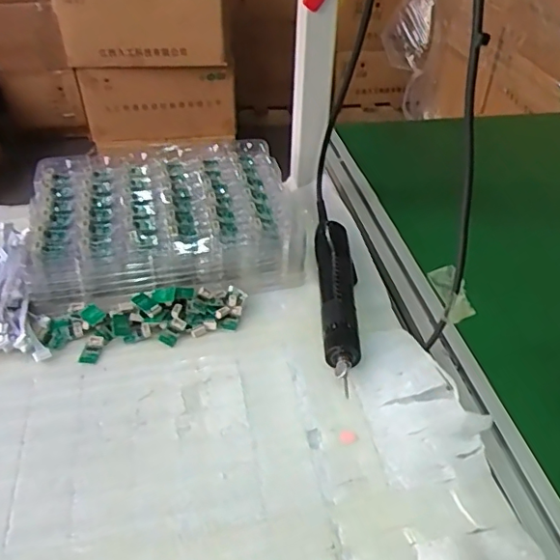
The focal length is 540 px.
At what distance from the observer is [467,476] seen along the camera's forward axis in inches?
16.49

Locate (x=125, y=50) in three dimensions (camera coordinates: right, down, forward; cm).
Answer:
(-53.0, -78.5, 186.5)

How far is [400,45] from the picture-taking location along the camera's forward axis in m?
2.630

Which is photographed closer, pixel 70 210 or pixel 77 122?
pixel 70 210

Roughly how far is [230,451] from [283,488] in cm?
5.3

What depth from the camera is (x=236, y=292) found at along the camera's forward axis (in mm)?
568

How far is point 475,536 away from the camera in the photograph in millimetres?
385

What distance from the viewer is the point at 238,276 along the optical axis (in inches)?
22.96

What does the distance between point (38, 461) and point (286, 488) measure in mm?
195

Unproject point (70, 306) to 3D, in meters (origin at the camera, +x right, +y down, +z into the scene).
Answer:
(-0.210, 0.027, 0.547)

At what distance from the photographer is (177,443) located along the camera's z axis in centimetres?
44.1

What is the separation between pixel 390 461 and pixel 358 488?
1.40 inches

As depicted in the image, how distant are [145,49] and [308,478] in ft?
5.902

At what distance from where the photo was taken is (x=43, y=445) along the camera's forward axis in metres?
0.437

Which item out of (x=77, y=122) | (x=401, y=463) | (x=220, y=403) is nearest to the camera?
(x=401, y=463)

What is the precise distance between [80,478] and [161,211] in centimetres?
29.5

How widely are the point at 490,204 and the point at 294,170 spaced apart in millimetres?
689

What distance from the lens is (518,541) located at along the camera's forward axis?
14.93 inches

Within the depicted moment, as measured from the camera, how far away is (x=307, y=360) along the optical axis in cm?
51.2

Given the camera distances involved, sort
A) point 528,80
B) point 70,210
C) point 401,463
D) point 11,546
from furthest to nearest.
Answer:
point 528,80 → point 70,210 → point 401,463 → point 11,546

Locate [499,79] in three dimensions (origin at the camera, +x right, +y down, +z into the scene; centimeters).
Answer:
(80.2, -73.1, 198.8)

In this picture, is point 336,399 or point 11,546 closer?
point 11,546

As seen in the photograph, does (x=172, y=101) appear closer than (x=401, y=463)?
No
